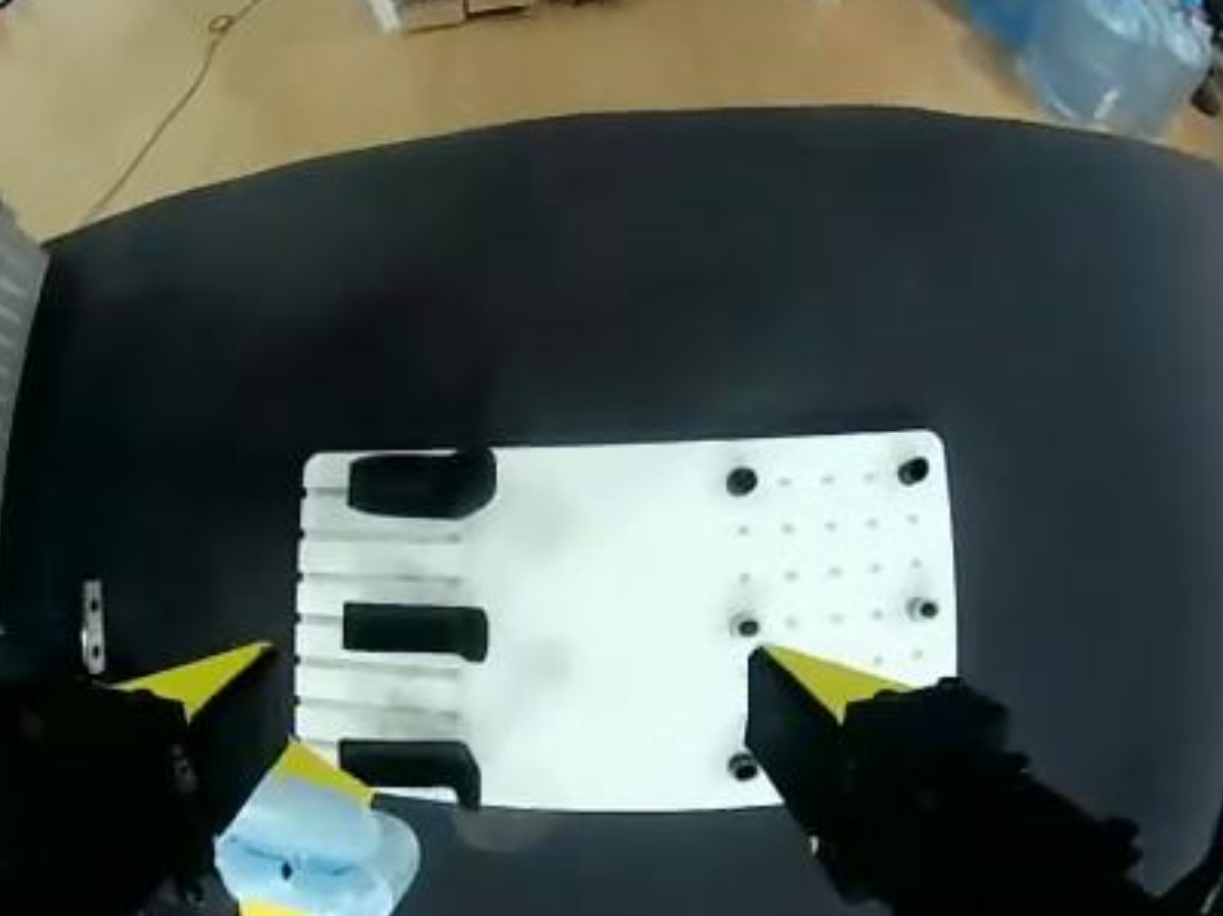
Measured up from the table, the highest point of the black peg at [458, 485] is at 1.6 in.
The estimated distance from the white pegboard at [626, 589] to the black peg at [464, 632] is 2.7 in.
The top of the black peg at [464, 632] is 1.5 in above the table.
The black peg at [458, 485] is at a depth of 9.8 in.
